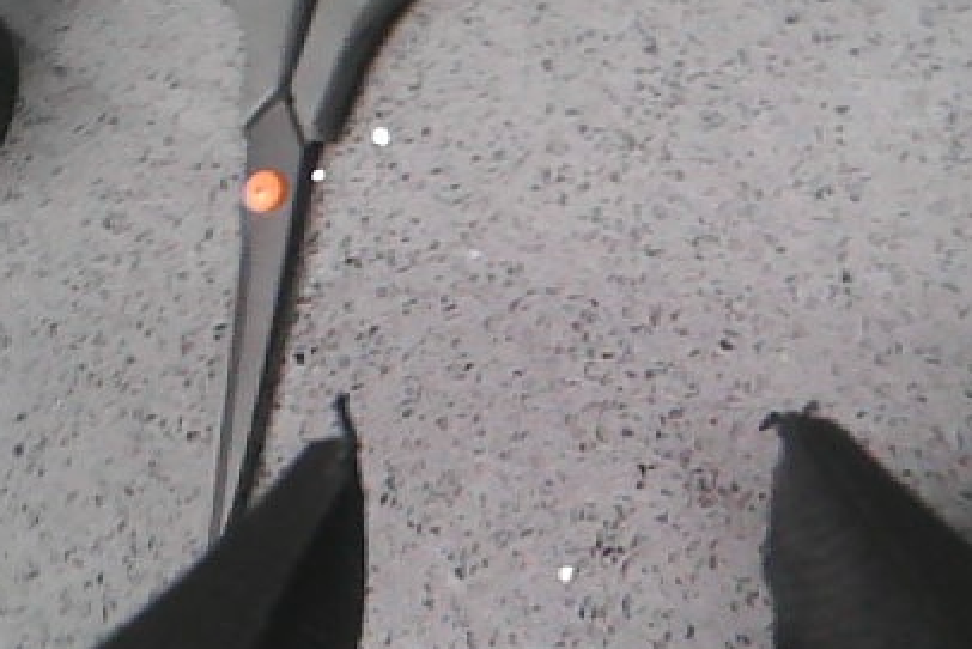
Distance the end effector must still advance to draw even with the scissors?
Options: 18 centimetres | 83 centimetres | 177 centimetres | 39 centimetres
Answer: 18 centimetres
How much do the fingers need to go left or right to get in line with the scissors?
Options: 6 centimetres to the right | 6 centimetres to the left
Answer: 6 centimetres to the left
